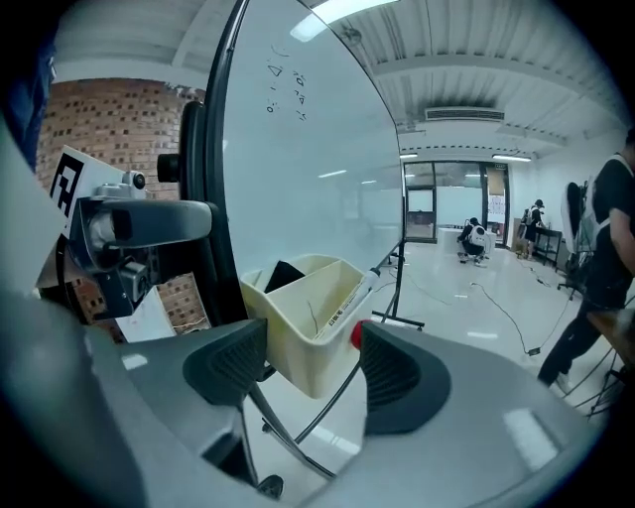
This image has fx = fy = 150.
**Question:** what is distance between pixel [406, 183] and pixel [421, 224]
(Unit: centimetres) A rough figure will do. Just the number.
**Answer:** 118

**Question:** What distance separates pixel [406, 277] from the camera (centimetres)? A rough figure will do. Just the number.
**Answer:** 197

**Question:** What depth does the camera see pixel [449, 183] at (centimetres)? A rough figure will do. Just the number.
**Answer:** 274

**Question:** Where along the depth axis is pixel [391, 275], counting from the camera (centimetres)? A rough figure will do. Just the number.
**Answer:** 210

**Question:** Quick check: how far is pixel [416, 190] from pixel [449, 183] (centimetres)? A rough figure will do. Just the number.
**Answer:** 88

